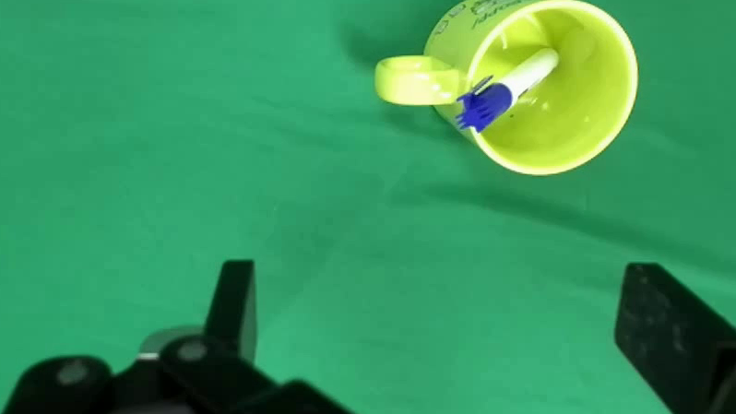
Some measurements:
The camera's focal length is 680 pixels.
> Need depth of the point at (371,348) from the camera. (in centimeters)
48.6 cm.
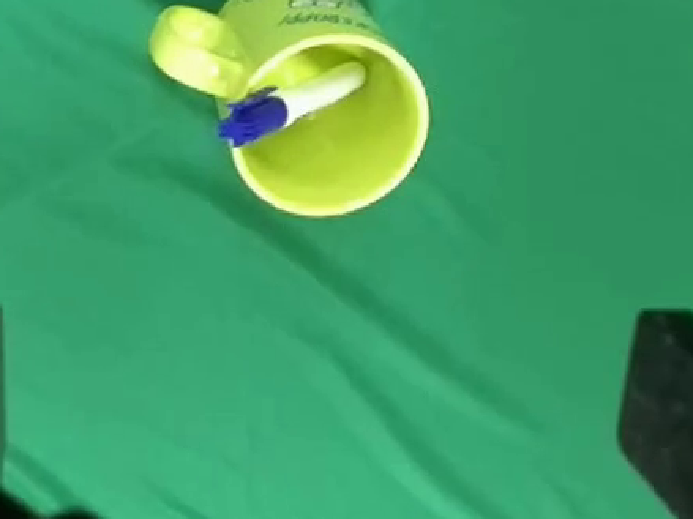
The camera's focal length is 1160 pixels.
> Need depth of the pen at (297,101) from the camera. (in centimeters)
51.8 cm.
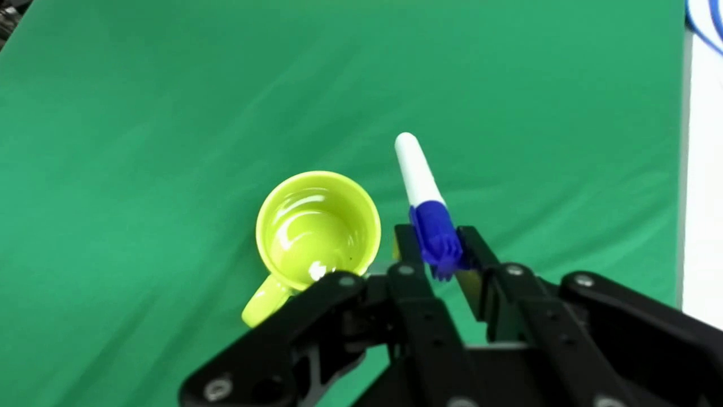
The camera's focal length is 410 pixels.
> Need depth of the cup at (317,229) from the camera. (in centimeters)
36.7 cm.
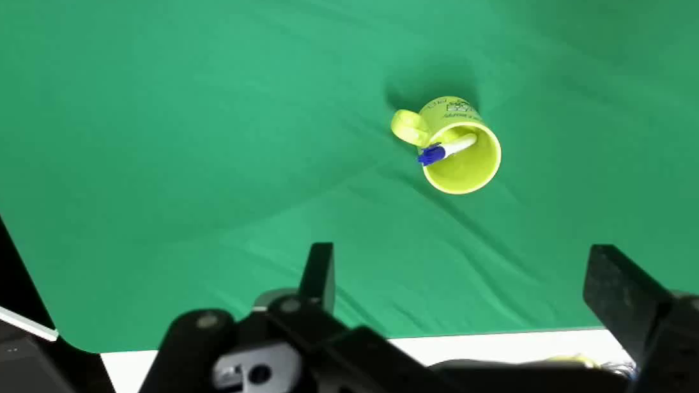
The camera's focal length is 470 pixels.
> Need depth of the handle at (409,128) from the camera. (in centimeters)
51.3 cm.
